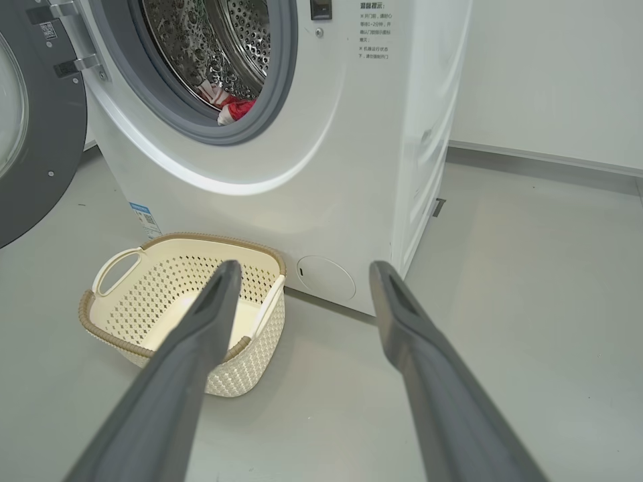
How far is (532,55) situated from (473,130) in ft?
0.64

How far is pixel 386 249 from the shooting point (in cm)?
48.0

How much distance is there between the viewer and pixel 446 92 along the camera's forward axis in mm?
577

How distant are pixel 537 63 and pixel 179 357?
97.3 centimetres

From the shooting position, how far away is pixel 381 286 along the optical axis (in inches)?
4.21

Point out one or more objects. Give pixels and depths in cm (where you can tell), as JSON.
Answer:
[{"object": "grey seal", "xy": [266, 120], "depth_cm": 44.9}, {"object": "drum", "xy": [211, 40]}, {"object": "washing machine", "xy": [332, 167], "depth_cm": 43.2}, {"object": "clothes", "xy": [235, 106], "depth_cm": 52.2}]

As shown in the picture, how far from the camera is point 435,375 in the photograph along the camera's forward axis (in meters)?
0.07

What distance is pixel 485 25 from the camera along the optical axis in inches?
30.83

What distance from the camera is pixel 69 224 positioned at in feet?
2.93

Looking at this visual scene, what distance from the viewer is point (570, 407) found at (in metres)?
0.48

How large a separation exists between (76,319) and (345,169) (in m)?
0.62

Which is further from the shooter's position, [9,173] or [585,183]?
[585,183]

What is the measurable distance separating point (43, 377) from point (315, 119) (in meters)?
0.63

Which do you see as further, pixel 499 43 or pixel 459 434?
pixel 499 43

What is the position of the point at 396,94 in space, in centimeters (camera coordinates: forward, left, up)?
(35.2, -7.4, 14.8)

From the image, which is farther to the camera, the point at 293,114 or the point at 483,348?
the point at 483,348

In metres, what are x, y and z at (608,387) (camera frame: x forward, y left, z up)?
(0.503, -0.430, -0.220)

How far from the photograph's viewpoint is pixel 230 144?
0.51m
